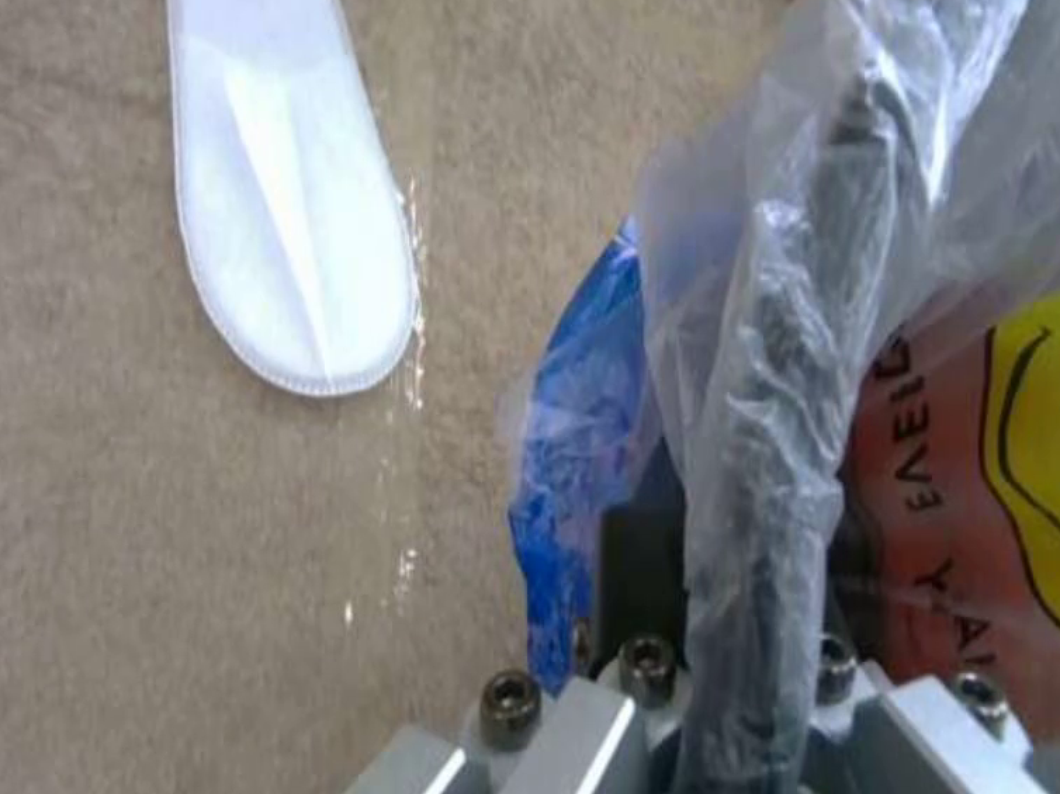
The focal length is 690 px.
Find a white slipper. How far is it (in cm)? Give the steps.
Pixel: (293, 228)
Edges: (177, 204), (388, 168)
Apparent size = sqrt((388 - 177)**2 + (204 - 168)**2) = 214 px
Actual size ~ 10.7 cm
Distance = focal length * actual size / apparent size = 690 * 10.7 / 214 = 34.5 cm
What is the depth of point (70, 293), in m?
0.30
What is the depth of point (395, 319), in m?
0.37
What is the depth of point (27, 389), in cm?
28.1
